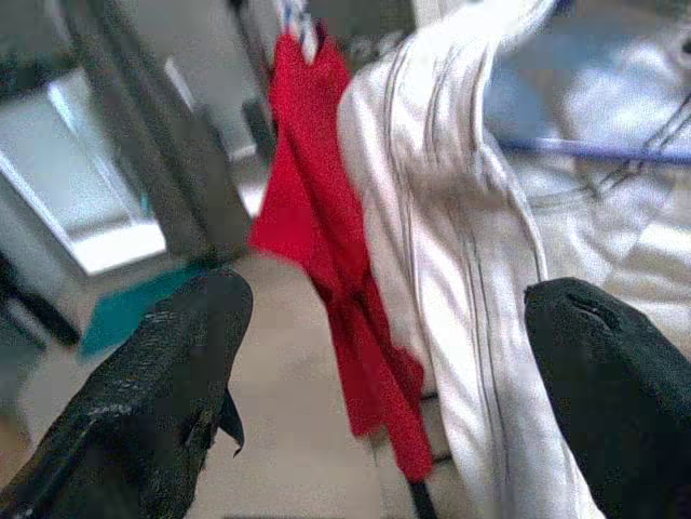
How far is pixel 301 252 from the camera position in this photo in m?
0.428

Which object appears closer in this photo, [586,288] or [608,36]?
[586,288]

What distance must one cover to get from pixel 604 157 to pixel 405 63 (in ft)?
0.342

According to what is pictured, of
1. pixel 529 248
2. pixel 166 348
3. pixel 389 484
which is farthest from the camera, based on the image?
pixel 389 484

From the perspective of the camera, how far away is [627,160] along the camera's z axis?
0.670 ft

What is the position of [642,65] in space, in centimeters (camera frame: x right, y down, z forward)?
(13.5, -8.9, 20.0)

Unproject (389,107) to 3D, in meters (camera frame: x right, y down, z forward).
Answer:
(0.019, -0.074, 0.214)

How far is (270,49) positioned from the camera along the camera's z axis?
0.475 meters

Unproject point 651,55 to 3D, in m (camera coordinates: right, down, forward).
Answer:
(0.138, -0.093, 0.199)

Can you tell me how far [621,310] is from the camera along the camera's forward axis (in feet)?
0.253

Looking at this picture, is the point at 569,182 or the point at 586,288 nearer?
the point at 586,288

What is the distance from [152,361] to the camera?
65mm

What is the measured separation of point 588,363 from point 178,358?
2.71 inches

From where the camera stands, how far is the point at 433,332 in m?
0.213

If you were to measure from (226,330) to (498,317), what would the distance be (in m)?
0.141

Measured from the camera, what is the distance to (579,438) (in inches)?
3.10

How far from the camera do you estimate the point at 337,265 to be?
479 mm

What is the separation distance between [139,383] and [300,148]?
0.358 m

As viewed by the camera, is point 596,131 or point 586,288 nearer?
point 586,288

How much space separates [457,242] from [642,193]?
9.3cm

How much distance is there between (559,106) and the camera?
211 millimetres

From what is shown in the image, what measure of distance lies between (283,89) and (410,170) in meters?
0.234

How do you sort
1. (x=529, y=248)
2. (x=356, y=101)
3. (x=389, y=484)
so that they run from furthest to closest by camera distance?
(x=389, y=484), (x=356, y=101), (x=529, y=248)
